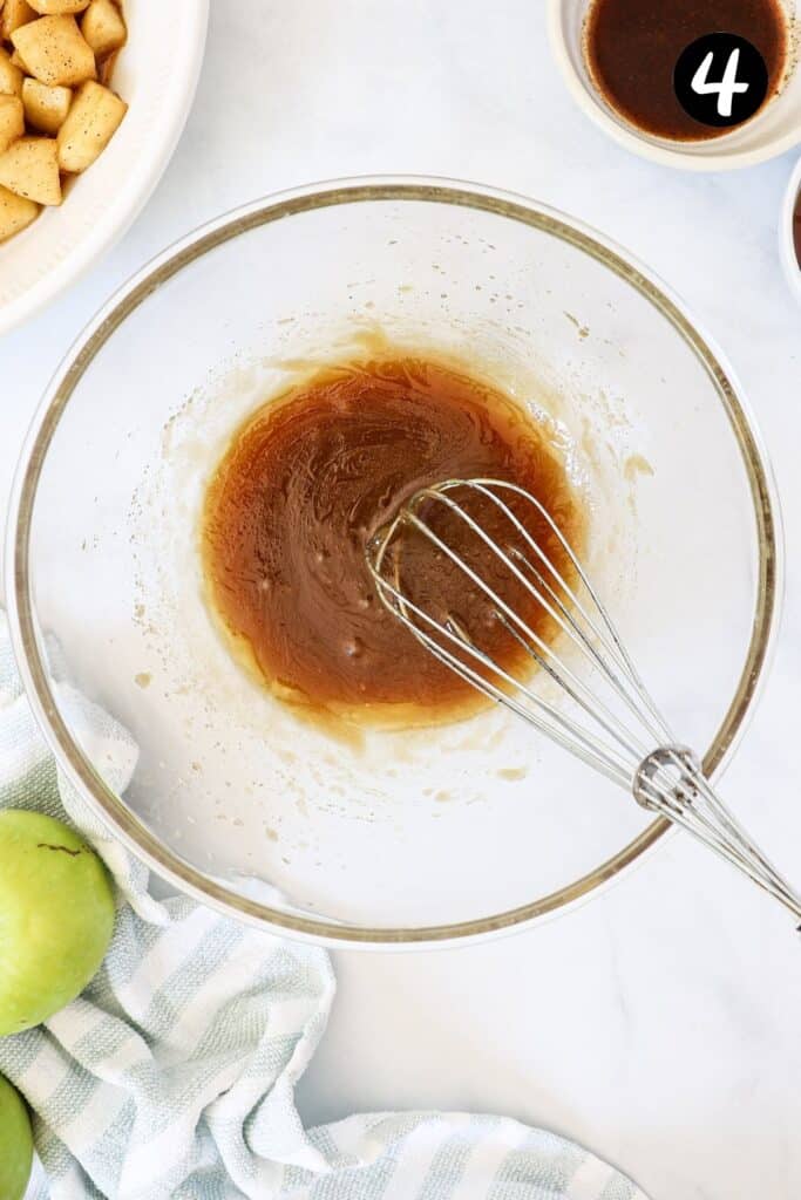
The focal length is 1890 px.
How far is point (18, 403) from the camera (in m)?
0.640
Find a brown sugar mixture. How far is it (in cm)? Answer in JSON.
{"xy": [335, 512], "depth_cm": 60.9}
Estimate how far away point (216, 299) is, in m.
0.589
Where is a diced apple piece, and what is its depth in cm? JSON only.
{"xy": [89, 127], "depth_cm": 61.0}
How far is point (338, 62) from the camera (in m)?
0.635
